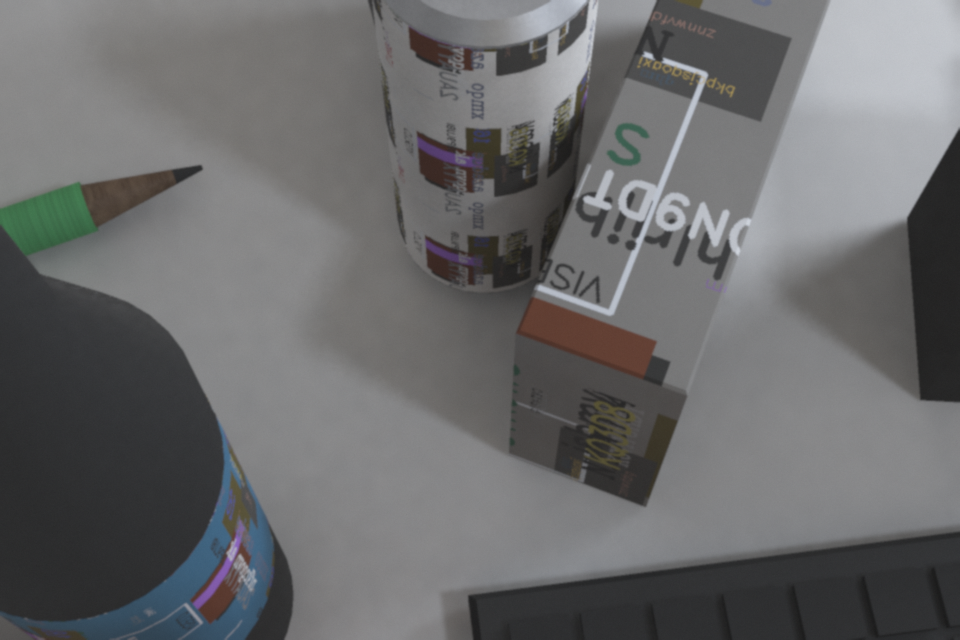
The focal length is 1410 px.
**Question:** From where this photo was taken, how far away is the point at (528, 18)? (Unit: cm)
**Answer:** 30.4 cm

**Question:** From where this photo was taken, how far away is the point at (454, 363)? (Unit: cm)
**Answer:** 41.5 cm

**Question:** From where this photo was taken, how far away is the box at (654, 238)? (Unit: cm)
**Answer:** 33.2 cm

**Question:** From where this photo was taken, how far away is the point at (638, 203)? (Unit: cm)
**Answer:** 33.6 cm

**Question:** From where this photo was taken, how far away is the point at (210, 216)? (Unit: cm)
**Answer:** 43.5 cm

